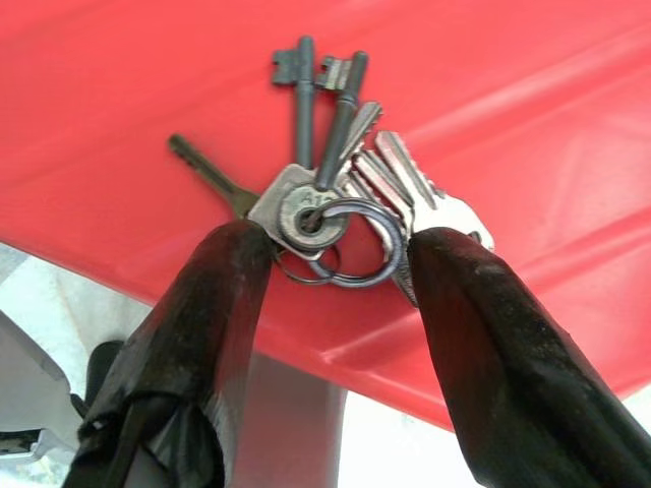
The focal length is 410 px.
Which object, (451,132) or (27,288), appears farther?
(27,288)

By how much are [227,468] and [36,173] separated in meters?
0.107

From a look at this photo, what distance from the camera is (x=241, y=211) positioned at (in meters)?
0.115

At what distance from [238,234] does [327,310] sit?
3.8 cm

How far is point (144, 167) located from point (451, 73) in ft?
0.318

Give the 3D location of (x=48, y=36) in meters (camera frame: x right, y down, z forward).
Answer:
(-0.084, -0.062, 0.130)

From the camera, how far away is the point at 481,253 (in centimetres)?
7.7

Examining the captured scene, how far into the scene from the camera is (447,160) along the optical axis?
12.2cm

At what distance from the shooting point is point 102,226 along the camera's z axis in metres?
0.121

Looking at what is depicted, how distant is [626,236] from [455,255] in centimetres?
7.2

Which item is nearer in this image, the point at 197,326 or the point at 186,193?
the point at 197,326

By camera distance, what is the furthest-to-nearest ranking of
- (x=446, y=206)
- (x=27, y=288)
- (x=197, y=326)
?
1. (x=27, y=288)
2. (x=446, y=206)
3. (x=197, y=326)

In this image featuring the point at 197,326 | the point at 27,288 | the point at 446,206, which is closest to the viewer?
the point at 197,326

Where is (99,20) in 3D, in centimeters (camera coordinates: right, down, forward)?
(-6.8, -6.7, 12.9)

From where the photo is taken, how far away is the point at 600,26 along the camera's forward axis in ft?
0.412

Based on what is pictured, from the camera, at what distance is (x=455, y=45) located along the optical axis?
0.125 meters

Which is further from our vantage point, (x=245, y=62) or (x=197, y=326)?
(x=245, y=62)

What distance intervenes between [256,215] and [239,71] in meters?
0.048

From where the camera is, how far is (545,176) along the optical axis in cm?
12.0

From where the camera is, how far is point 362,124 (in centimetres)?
11.5

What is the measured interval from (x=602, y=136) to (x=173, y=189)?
129mm

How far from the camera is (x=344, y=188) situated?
4.45 inches

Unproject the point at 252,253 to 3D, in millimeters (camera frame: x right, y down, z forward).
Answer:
(-14, 4, 87)
